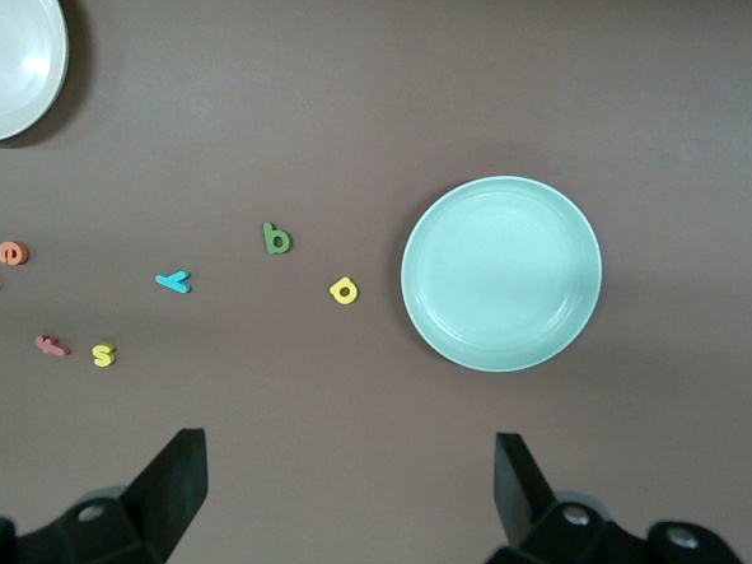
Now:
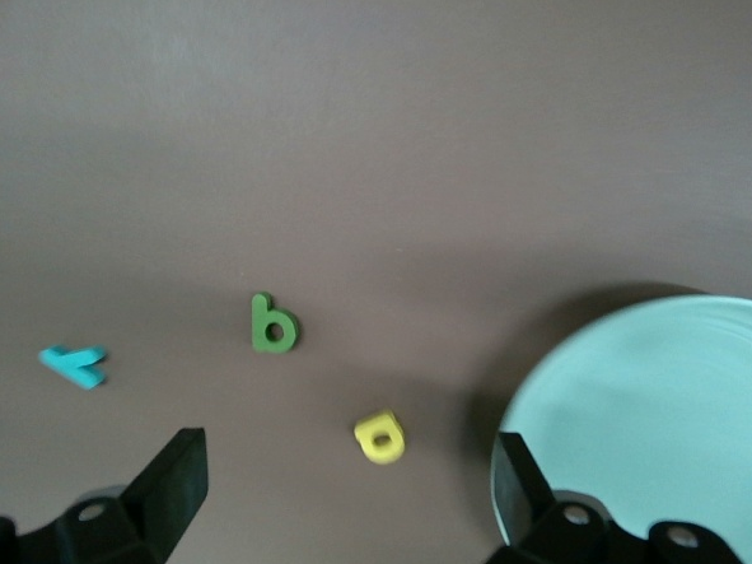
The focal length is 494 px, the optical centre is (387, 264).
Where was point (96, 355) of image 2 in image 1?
[185, 273]
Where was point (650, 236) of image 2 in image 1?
[458, 155]
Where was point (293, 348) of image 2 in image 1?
[289, 248]
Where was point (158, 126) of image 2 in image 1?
[201, 144]
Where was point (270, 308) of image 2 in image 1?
[274, 229]
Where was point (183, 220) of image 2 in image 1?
[221, 191]
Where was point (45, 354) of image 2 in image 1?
[158, 277]
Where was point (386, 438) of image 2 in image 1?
[346, 289]
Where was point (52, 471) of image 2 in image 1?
[169, 346]
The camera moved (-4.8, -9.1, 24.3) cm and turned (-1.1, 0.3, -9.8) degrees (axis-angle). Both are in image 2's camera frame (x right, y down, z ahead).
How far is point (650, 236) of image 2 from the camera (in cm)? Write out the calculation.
Match in image 1: (458, 155)
Lens distortion: small
With the camera's turn undone = (458, 155) rotated by (1.1, -0.3, 9.8) degrees = (474, 159)
Disparity in x = 474 - 650 = -176 px
Pixels from centre = 474 - 387 = 87 px
Depth = (focal length * move right - pixels from centre * move ahead) / disparity = (494 * (-4.8) - 87 * 24.3) / (-176) = (-2371.2 - 2114.1) / (-176) = -4485.3 / (-176) = 25.5 cm
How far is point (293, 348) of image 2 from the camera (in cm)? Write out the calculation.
Match in image 1: (289, 248)
Lens distortion: small
With the camera's turn undone = (289, 248) rotated by (1.1, -0.3, 9.8) degrees = (291, 222)
Disparity in y = 222 - 348 = -126 px
Pixels from centre = 222 - 264 = -42 px
Depth = (focal length * move down - pixels from centre * move ahead) / disparity = (494 * (-9.1) - (-42) * 24.3) / (-126) = (-4495.4 - (-1020.6)) / (-126) = -3474.8 / (-126) = 27.6 cm
